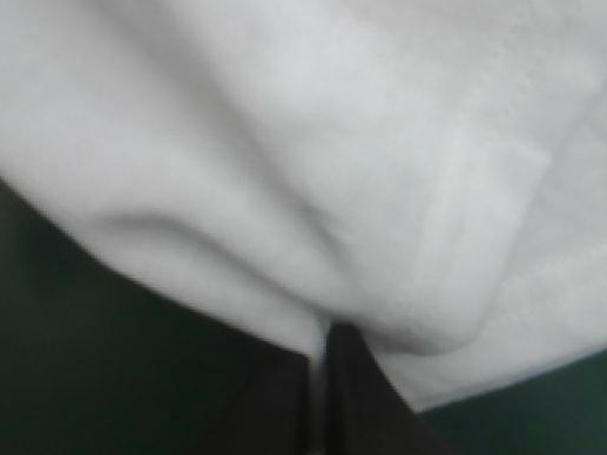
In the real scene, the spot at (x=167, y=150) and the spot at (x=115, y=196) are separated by 1.2cm, point to point.
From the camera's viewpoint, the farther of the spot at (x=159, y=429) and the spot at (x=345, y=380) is the spot at (x=159, y=429).
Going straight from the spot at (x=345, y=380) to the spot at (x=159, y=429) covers 5.4cm.
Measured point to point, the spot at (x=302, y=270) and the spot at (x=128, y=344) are 3.9cm apart.
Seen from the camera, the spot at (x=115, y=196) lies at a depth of 10.4cm.
